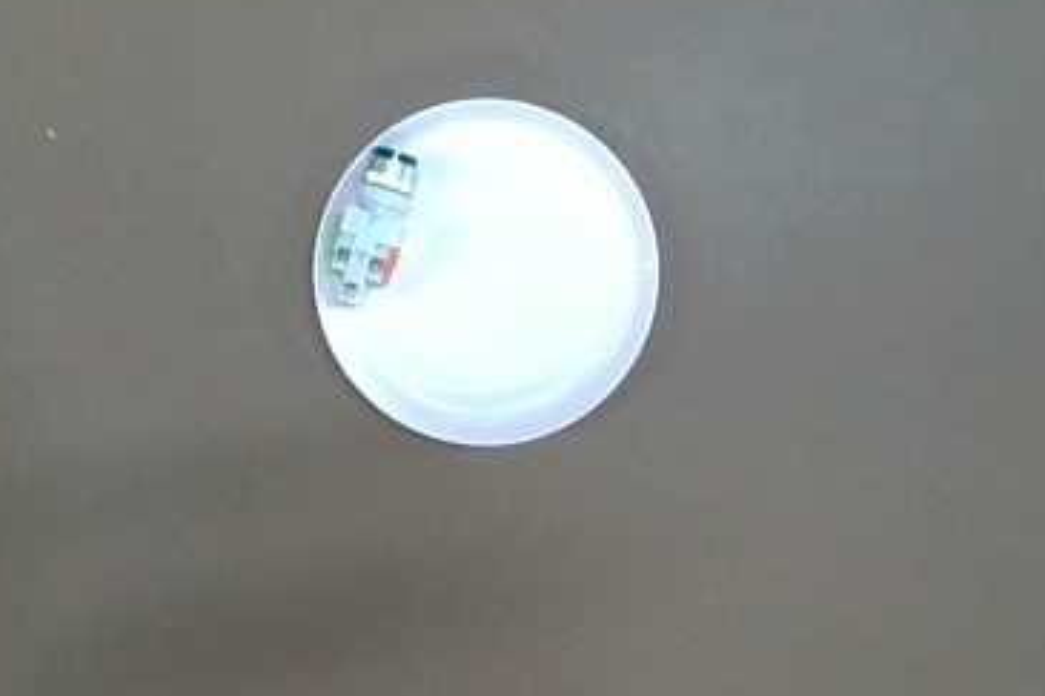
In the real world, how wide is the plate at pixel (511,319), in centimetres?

Something like 18.4 cm.

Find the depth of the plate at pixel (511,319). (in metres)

Somewhere near 0.609 m.

